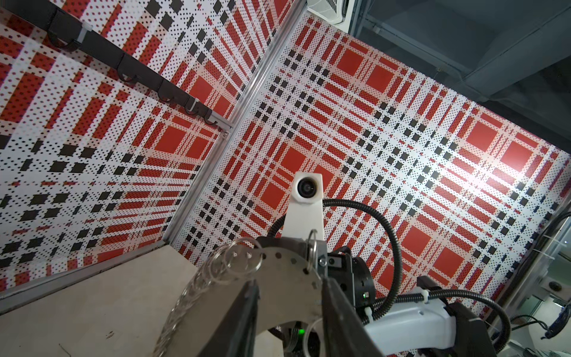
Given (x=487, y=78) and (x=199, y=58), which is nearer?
(x=199, y=58)

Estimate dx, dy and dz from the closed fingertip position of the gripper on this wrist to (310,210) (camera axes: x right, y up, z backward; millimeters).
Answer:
(24, 16, -126)

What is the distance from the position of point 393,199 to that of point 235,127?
0.596 m

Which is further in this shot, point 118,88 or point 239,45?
point 239,45

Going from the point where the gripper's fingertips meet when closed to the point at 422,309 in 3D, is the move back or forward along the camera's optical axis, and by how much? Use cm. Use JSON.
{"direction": "forward", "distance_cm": 19.8}

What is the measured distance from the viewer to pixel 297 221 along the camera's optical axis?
21.8 cm

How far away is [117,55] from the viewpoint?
299 mm

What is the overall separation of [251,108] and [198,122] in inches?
8.48

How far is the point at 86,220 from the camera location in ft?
1.521

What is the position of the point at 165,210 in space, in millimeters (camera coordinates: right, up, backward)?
(-426, -107, -686)

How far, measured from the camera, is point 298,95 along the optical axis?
2.363 feet

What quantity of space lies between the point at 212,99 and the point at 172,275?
19.99 inches

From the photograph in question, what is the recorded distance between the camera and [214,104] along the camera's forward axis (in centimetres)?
60.7

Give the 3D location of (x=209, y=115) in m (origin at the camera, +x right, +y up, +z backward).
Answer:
(-0.224, 0.158, -0.557)

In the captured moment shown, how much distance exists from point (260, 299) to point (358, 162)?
611 millimetres

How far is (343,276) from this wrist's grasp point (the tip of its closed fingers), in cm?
12.2

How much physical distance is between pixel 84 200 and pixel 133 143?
15.1cm

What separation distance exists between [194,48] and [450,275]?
943 millimetres

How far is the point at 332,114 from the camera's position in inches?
27.66

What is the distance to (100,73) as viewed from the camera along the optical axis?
329 mm

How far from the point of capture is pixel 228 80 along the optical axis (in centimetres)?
60.6

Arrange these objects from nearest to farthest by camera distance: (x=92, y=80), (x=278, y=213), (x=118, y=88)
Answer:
(x=92, y=80) → (x=118, y=88) → (x=278, y=213)

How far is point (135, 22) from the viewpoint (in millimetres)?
328

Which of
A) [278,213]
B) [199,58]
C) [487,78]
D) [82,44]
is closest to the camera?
[82,44]

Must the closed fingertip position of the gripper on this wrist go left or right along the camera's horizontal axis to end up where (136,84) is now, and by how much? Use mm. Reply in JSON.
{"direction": "left", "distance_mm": 294}

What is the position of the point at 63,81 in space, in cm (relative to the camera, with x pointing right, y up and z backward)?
(-33.6, 13.2, -29.7)

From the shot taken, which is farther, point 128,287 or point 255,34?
point 255,34
